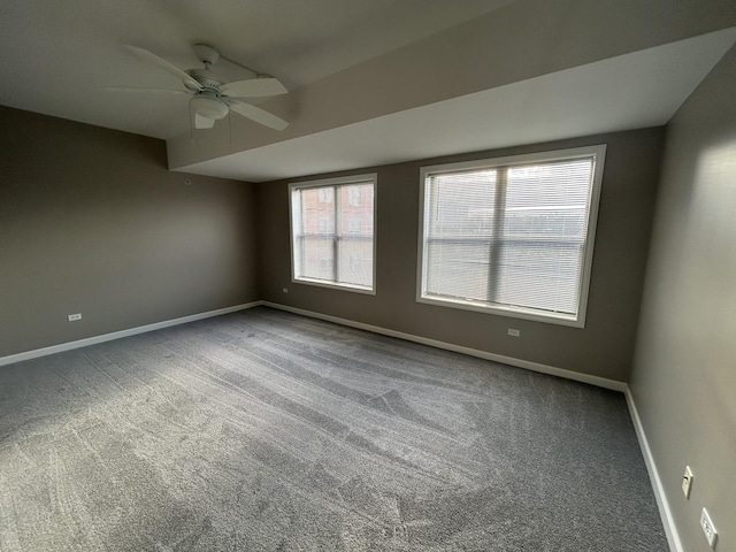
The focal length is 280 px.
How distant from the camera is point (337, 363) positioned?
3.25 m

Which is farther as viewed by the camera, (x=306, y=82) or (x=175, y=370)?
(x=175, y=370)

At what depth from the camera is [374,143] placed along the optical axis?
2.88 meters

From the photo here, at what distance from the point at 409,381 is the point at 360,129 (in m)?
2.43

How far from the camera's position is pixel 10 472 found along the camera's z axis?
177 centimetres

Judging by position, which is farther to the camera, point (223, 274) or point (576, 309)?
point (223, 274)

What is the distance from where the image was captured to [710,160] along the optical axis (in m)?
1.48

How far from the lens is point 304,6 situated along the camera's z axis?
5.49ft

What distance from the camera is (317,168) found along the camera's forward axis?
412 centimetres

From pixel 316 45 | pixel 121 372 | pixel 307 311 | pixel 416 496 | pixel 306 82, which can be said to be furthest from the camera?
pixel 307 311

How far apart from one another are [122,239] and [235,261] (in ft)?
5.51

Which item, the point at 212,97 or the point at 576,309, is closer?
the point at 212,97

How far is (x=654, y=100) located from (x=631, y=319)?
1.79m

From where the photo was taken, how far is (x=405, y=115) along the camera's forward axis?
2158 mm

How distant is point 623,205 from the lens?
2.54 metres

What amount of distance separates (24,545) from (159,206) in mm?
4022

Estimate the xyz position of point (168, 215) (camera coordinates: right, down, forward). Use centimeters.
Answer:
(-307, -93, 438)

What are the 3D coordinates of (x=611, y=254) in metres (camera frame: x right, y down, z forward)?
(2.26, -0.20, 2.64)

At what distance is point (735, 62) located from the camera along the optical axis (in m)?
1.28

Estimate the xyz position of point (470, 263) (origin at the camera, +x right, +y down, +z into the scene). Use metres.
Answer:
(1.24, -0.15, 3.42)

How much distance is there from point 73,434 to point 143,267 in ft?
8.82

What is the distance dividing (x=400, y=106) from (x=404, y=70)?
239mm

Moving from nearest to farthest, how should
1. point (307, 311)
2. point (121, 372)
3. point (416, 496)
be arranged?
point (416, 496) → point (121, 372) → point (307, 311)
